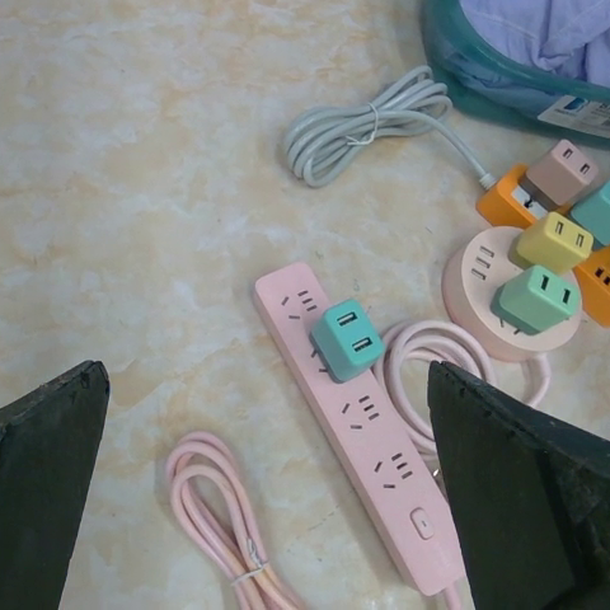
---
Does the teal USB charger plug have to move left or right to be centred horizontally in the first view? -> left
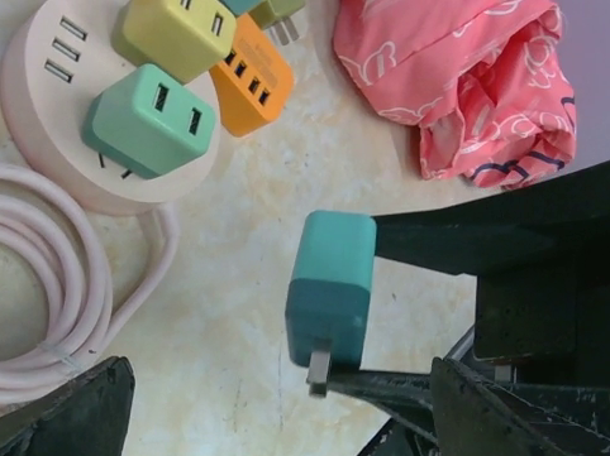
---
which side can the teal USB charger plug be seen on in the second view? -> left
